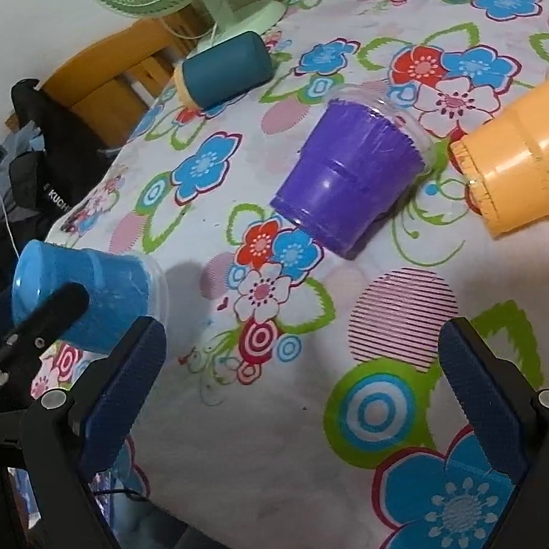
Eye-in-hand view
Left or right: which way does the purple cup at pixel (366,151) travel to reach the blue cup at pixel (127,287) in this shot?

left

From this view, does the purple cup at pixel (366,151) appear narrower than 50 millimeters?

no

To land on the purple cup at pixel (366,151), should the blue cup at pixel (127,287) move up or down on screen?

up

